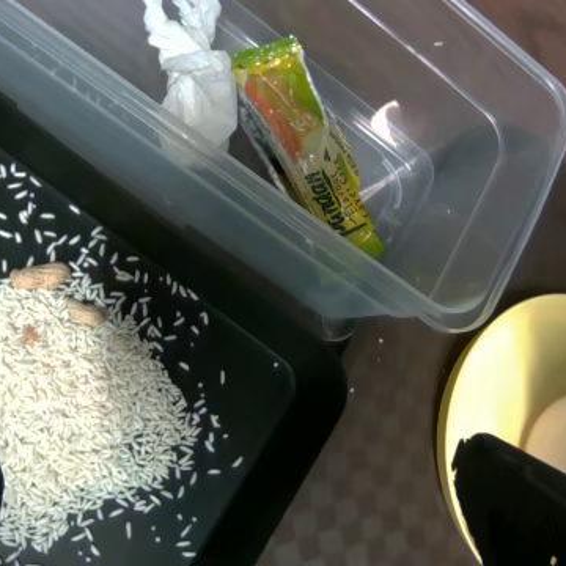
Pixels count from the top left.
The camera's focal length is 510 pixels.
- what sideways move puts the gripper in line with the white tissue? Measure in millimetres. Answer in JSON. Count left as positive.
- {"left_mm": 11}
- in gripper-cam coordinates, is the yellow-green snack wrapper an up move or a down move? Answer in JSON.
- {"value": "up"}
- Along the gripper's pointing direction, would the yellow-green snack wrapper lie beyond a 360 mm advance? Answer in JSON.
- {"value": false}
